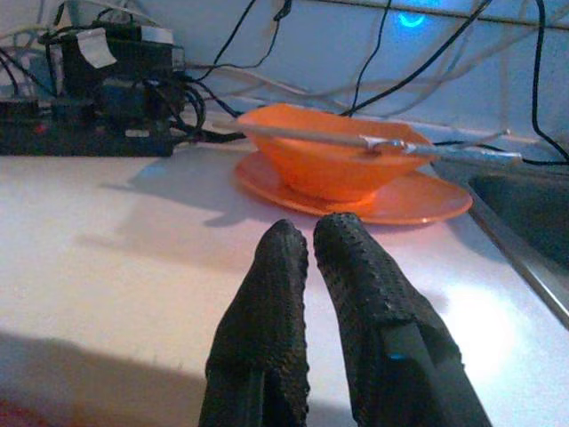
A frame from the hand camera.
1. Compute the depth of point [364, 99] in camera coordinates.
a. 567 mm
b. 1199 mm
a
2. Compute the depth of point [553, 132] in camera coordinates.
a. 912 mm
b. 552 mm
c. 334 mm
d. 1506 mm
b
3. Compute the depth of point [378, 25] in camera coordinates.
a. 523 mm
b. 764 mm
a
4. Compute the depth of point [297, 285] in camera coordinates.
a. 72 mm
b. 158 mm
a
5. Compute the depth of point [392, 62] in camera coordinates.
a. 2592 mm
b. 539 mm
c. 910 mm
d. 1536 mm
b
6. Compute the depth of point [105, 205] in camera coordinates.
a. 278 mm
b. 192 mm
a
